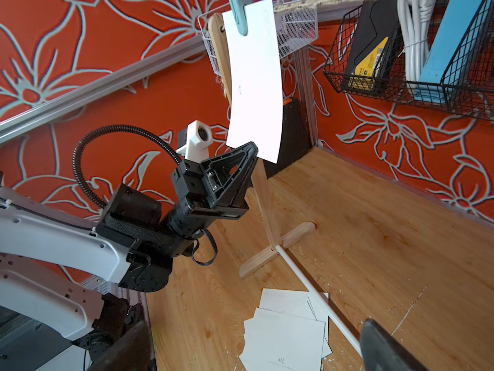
Q1. Do we move right or left to line up with the white rod?
A1. I'd say right.

Q2. After going 64 centimetres forward, am I still short of the white rod? True or false?
A2. false

